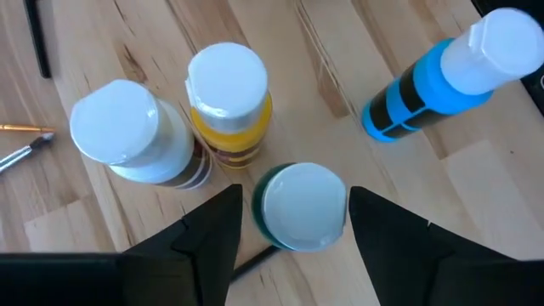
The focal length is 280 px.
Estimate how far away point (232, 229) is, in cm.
8.7
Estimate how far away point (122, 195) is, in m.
0.174
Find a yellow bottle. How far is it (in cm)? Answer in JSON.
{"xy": [229, 101], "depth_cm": 8.9}
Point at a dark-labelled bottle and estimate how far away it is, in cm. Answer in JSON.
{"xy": [127, 132], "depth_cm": 8.3}
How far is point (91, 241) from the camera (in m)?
0.168
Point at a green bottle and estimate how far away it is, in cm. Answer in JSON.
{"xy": [303, 206], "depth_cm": 8.5}
